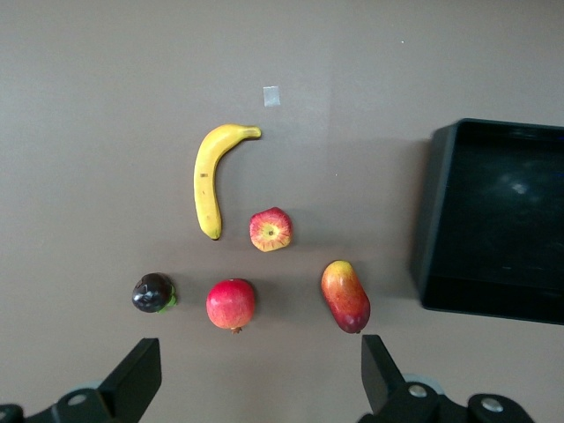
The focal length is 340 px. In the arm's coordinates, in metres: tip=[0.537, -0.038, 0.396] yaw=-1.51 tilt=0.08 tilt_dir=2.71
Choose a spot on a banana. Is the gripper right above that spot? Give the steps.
Banana: pixel (209, 180)
Spot straight below the gripper: (287, 217)
Offset right in the picture ≈ -0.119 m
Offset up in the picture ≈ 0.058 m
Picture right, in the arm's axes = (cos(yaw), sin(yaw)) = (cos(-1.51), sin(-1.51)) = (0.061, -0.998)
Picture up, in the arm's axes = (-sin(yaw), cos(yaw)) = (0.998, 0.061)
Move = offset right * picture right + offset up * picture up = -0.119 * (0.061, -0.998) + 0.058 * (0.998, 0.061) = (0.051, 0.122) m
Target = tip + move = (0.537, -0.038) + (0.051, 0.122) = (0.588, 0.084) m
Distance to move = sqrt(0.051^2 + 0.122^2) = 0.132 m
Lined up (within 0.02 m)? 0.132 >= 0.02, so no
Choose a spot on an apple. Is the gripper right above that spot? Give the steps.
Apple: pixel (271, 231)
Spot straight below the gripper: (287, 217)
Offset right in the picture ≈ -0.023 m
Offset up in the picture ≈ -0.018 m
Picture right, in the arm's axes = (cos(yaw), sin(yaw)) = (cos(-1.51), sin(-1.51)) = (0.061, -0.998)
Picture up, in the arm's axes = (-sin(yaw), cos(yaw)) = (0.998, 0.061)
Move = offset right * picture right + offset up * picture up = -0.023 * (0.061, -0.998) + (-0.018) * (0.998, 0.061) = (-0.019, 0.022) m
Target = tip + move = (0.537, -0.038) + (-0.019, 0.022) = (0.518, -0.016) m
Distance to move = sqrt((-0.019)^2 + 0.022^2) = 0.029 m
Lined up (within 0.02 m)? 0.029 >= 0.02, so no
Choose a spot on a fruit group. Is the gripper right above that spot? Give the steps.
Fruit group: pixel (231, 304)
Spot straight below the gripper: (287, 217)
Offset right in the picture ≈ -0.088 m
Offset up in the picture ≈ -0.130 m
Picture right, in the arm's axes = (cos(yaw), sin(yaw)) = (cos(-1.51), sin(-1.51)) = (0.061, -0.998)
Picture up, in the arm's axes = (-sin(yaw), cos(yaw)) = (0.998, 0.061)
Move = offset right * picture right + offset up * picture up = -0.088 * (0.061, -0.998) + (-0.130) * (0.998, 0.061) = (-0.135, 0.080) m
Target = tip + move = (0.537, -0.038) + (-0.135, 0.080) = (0.402, 0.042) m
Distance to move = sqrt((-0.135)^2 + 0.080^2) = 0.157 m
Lined up (within 0.02 m)? 0.157 >= 0.02, so no
